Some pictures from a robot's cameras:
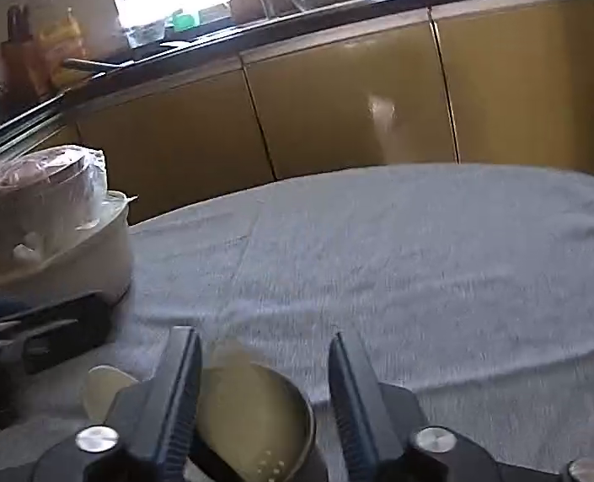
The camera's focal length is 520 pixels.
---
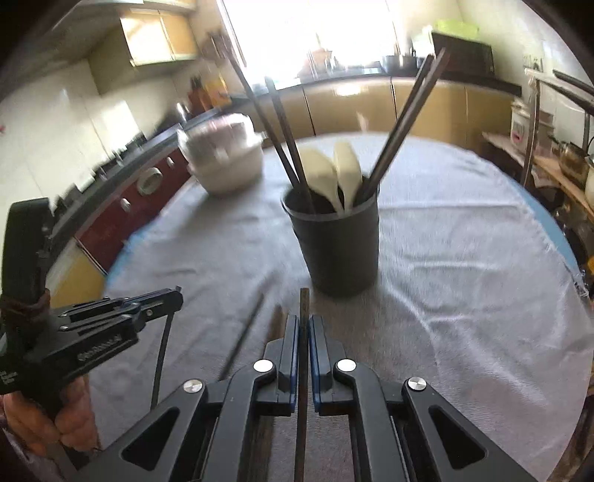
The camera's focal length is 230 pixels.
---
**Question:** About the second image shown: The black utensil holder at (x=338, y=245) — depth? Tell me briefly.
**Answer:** Depth: 17.8 centimetres.

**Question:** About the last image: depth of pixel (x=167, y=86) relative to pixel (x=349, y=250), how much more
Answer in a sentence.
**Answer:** My estimate is 94.5 centimetres.

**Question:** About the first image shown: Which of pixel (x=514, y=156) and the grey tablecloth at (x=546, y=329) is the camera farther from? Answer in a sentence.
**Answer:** My answer is pixel (x=514, y=156).

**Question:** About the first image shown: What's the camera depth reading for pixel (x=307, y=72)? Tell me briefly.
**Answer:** 108.1 centimetres from the camera.

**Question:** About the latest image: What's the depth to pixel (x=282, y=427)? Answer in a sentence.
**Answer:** Pixel (x=282, y=427) sits about 15.3 centimetres away.

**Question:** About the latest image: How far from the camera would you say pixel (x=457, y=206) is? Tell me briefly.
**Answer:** About 27.3 centimetres from the camera.

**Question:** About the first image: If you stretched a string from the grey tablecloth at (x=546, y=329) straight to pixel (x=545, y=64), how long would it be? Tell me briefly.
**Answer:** Around 95.5 centimetres.

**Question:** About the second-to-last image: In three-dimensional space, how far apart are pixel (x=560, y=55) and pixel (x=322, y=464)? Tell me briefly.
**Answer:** Roughly 116.4 centimetres in a straight line.

